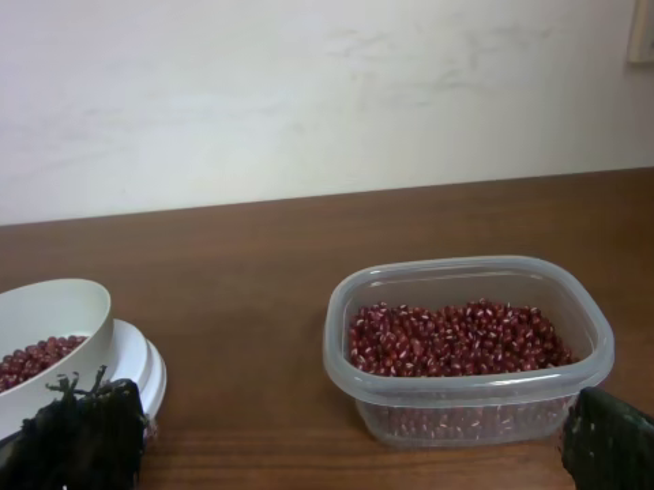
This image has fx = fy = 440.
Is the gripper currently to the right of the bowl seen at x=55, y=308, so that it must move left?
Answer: yep
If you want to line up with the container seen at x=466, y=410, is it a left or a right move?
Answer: right
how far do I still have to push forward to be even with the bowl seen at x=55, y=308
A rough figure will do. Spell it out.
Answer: two hundred one millimetres
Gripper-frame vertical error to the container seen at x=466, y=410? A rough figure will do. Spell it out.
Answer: down by one hundred six millimetres
